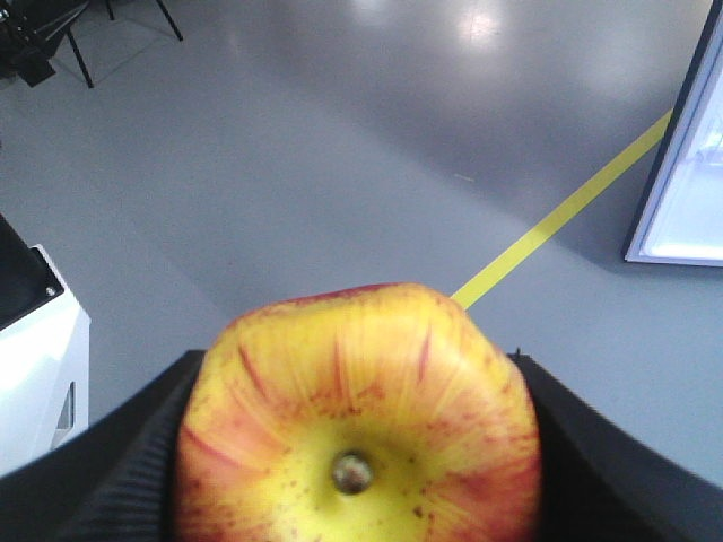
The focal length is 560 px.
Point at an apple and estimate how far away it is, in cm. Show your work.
Position in the image: (355, 414)
Edge pixels: (185, 412), (533, 412)
Apparent size = 533 − 185 = 348 px
True size ≈ 5.8 cm
Distance from the camera = focal length × true size / apparent size = 560 × 5.8 / 348 = 9.3 cm
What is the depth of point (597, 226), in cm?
154.3
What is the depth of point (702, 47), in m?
0.98
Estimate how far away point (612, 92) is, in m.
1.98
